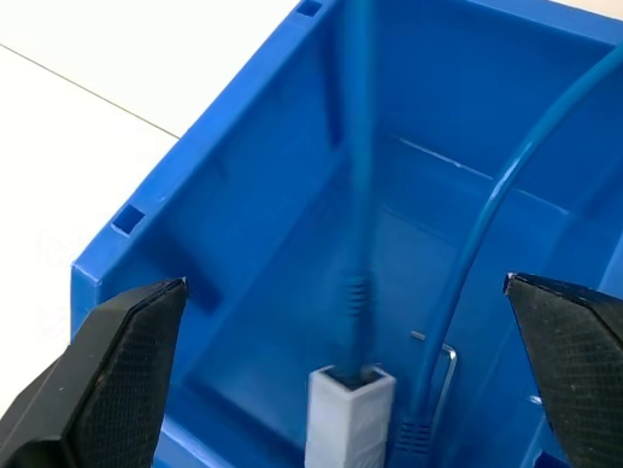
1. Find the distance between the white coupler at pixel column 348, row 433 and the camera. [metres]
0.145 m
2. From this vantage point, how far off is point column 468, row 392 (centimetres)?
17.3 cm
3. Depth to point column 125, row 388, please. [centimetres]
6.8 cm
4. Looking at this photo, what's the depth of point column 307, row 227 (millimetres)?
213 mm
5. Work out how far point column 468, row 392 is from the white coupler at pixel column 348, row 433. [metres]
0.053 m
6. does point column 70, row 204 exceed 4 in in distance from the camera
Yes
